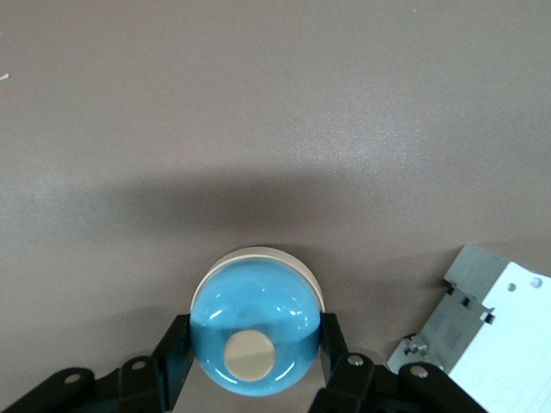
**Question:** Give the pixel coordinates of a blue bell.
**Answer:** x=254, y=331

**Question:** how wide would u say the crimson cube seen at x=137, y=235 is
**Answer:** not found

